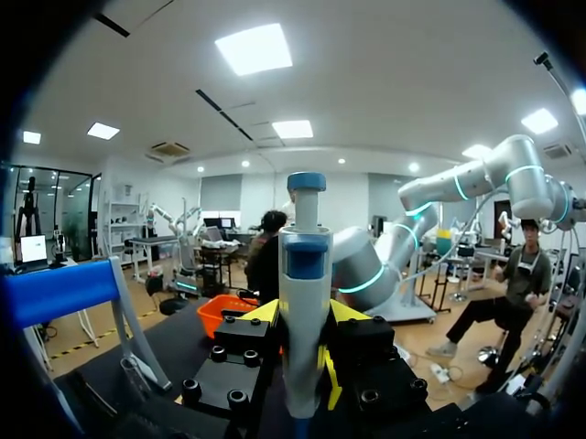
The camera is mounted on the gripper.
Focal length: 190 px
the point at <215, 244> distance from viewpoint = 2.20 m.
the point at <136, 222> ↔ the point at <215, 244> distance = 3.18 m.
the point at <440, 105> camera depth = 1.63 m.
the point at <136, 222> depth value = 3.42 m.
